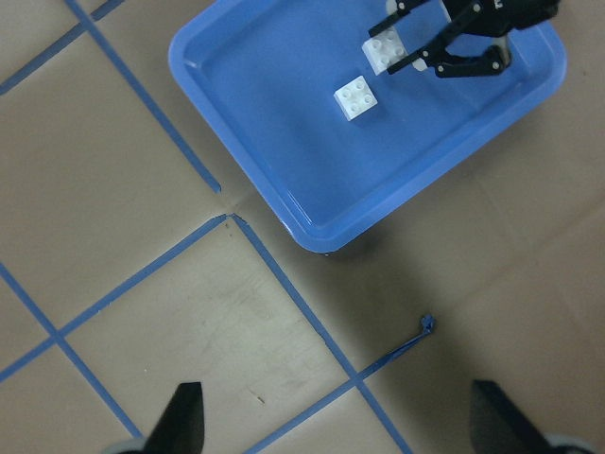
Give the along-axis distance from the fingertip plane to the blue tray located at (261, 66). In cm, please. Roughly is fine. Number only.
32

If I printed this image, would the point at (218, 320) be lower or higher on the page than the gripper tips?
higher

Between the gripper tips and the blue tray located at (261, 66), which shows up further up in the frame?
the blue tray located at (261, 66)

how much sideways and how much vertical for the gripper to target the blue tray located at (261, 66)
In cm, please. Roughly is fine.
left: 6 and up: 19

